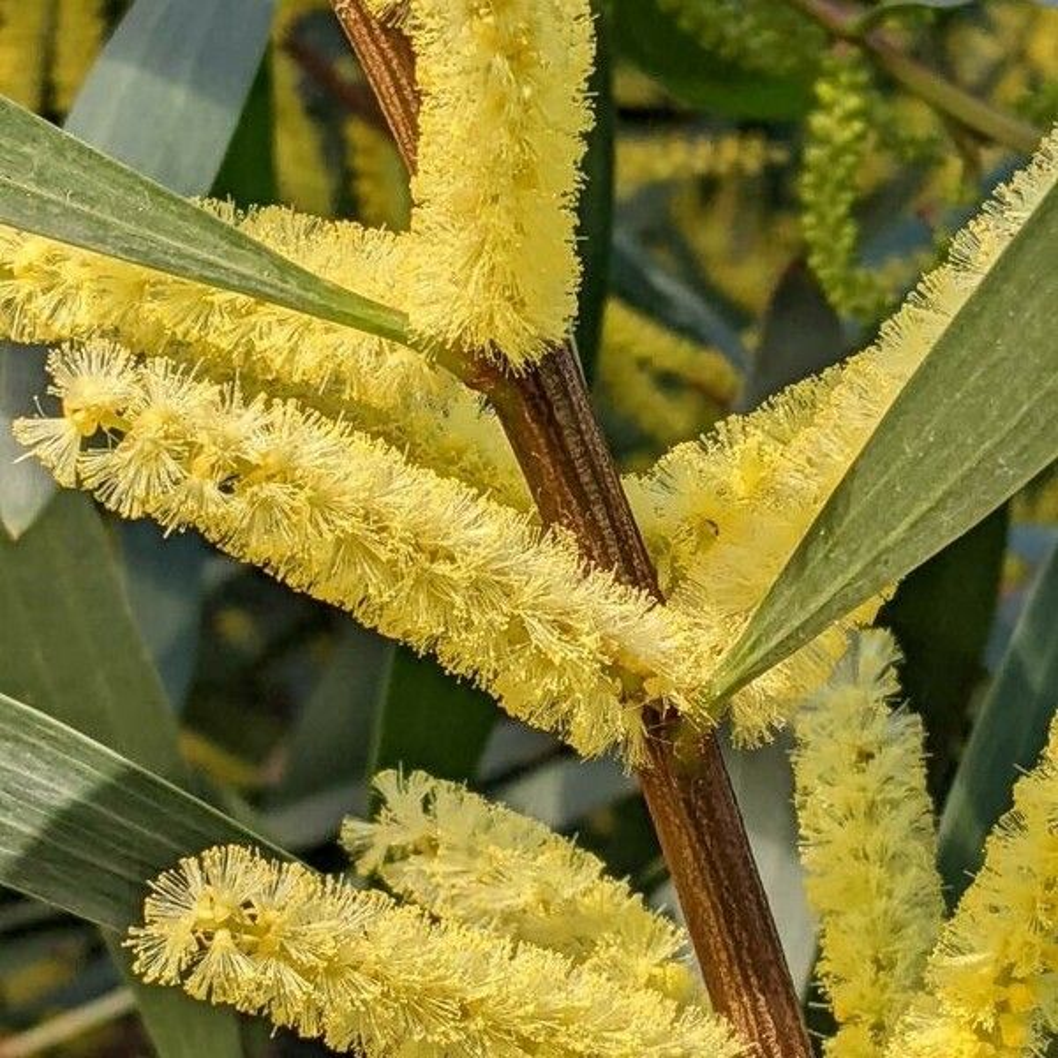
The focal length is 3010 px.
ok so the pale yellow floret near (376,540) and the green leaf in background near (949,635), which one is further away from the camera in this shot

the green leaf in background

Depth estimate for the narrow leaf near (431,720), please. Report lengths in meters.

0.213 meters

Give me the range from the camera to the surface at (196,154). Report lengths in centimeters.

19.0 centimeters

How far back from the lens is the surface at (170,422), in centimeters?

15.0 centimeters

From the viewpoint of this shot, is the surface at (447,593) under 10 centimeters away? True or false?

false

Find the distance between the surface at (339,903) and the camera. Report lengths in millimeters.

153 millimeters

